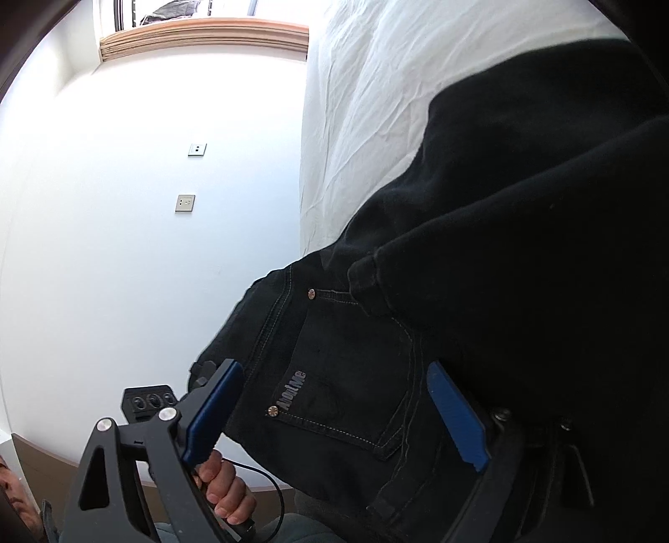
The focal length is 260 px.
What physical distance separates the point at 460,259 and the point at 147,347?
1.171m

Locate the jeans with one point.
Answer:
(522, 208)

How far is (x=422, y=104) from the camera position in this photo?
11.2 cm

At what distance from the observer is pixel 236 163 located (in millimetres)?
1077

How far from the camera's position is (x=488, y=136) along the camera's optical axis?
0.227 ft

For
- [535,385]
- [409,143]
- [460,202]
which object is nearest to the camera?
[535,385]

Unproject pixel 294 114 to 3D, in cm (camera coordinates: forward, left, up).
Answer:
(125.5, 24.5, 105.3)

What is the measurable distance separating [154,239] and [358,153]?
1092 millimetres

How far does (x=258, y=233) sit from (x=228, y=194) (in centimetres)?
24.6

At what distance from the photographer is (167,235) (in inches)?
36.82

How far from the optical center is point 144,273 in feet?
2.899

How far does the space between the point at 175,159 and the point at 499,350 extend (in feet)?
4.612

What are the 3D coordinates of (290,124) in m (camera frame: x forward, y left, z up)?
(1.228, 0.258, 0.950)

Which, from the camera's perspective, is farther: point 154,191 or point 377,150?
point 154,191

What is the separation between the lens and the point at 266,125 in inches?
46.00

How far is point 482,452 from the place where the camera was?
5.6cm

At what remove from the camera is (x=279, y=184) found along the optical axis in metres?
1.144

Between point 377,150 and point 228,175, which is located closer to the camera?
point 377,150
